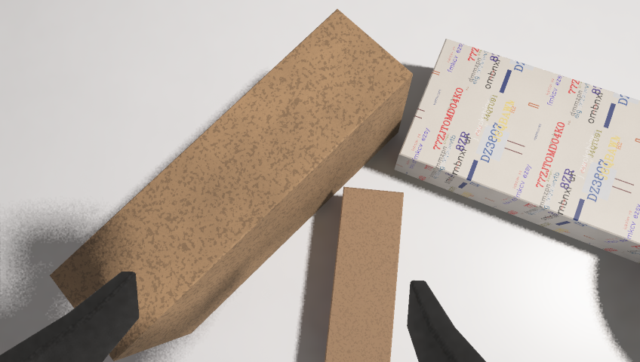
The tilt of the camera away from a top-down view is 13 degrees.
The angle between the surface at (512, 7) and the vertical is 90 degrees.
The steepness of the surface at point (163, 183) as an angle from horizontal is 0 degrees.
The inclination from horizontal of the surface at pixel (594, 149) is 0 degrees.
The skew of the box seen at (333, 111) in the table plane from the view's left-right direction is 44 degrees.
